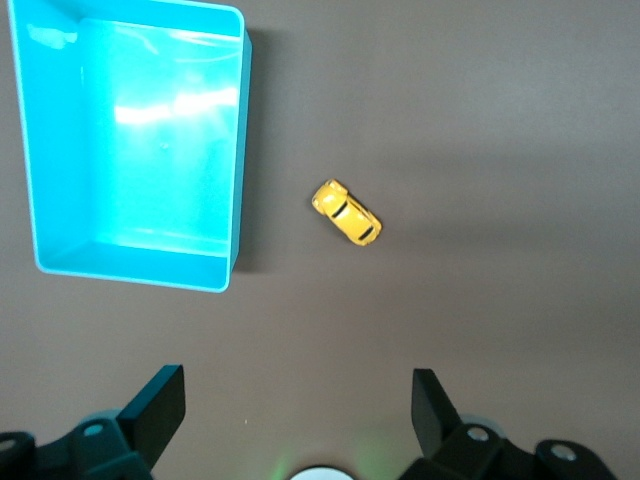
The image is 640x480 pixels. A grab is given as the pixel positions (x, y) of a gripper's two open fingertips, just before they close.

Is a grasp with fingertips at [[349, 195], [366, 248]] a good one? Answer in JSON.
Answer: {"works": false, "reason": "finger_hits_object"}

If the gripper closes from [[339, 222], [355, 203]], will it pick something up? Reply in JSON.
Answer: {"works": false, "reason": "too_narrow"}

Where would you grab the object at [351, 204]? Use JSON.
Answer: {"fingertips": [[332, 228], [362, 197]]}

